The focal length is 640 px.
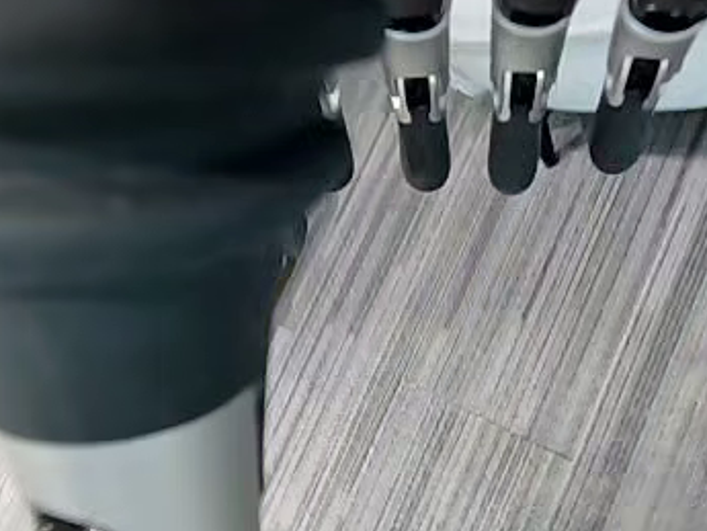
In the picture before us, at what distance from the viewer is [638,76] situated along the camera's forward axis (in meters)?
0.136

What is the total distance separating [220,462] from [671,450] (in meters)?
0.651

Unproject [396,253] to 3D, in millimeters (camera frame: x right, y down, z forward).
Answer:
(66, -19, 966)

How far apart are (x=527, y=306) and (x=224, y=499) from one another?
2.445ft

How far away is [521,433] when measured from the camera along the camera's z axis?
713 millimetres

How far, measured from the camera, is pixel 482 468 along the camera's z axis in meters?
0.728

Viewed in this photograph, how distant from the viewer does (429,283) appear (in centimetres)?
89.7

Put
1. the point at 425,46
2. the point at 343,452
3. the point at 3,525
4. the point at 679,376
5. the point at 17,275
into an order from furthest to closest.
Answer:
the point at 3,525 > the point at 343,452 > the point at 679,376 > the point at 425,46 > the point at 17,275

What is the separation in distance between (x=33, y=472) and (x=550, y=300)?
29.46 inches

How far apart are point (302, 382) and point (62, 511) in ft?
3.095

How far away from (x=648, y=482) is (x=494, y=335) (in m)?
0.252

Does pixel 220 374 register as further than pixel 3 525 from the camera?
No

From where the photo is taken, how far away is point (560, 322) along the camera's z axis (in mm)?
738

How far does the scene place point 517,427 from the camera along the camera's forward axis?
720 millimetres

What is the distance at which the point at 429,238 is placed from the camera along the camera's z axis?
3.062ft

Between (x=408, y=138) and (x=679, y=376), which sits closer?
(x=408, y=138)

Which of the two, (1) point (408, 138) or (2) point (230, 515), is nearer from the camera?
(2) point (230, 515)

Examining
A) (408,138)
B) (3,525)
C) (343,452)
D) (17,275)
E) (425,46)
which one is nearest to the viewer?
(17,275)

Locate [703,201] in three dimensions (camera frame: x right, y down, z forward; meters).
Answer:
(0.383, -0.070, 0.685)

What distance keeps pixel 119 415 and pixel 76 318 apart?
0.011 metres

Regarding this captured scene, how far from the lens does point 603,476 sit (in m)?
0.636

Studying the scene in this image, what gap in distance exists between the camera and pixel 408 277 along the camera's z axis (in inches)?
36.54

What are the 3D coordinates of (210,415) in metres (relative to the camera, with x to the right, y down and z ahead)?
(-0.014, 0.015, 0.064)
